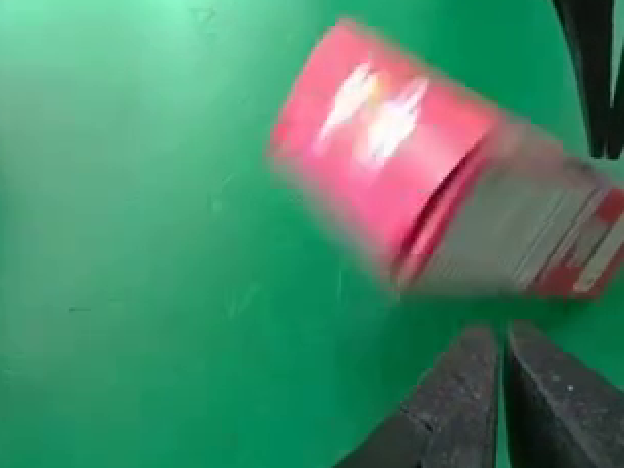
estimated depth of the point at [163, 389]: 25.3 centimetres.
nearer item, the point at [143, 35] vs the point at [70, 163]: The point at [70, 163].
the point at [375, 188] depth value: 17.7 centimetres.
